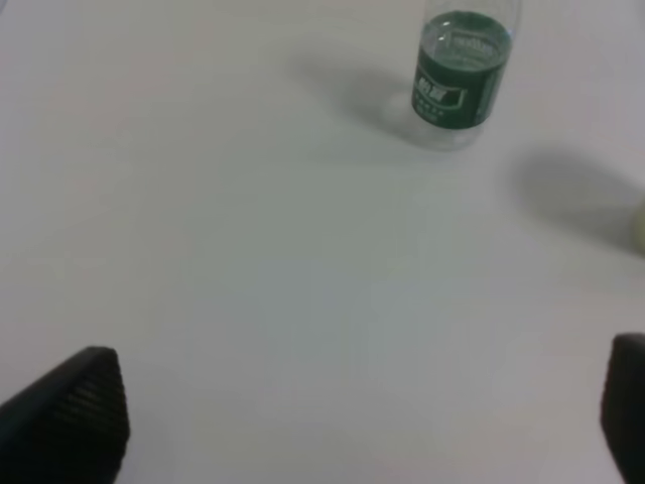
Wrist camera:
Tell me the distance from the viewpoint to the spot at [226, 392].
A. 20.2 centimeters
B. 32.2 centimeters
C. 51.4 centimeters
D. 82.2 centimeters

B

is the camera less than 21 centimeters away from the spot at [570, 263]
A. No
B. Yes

A

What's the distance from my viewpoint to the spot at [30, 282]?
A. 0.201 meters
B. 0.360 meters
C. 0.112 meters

B

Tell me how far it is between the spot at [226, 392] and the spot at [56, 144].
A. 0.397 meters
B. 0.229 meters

B

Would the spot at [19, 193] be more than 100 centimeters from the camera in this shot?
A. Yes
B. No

B

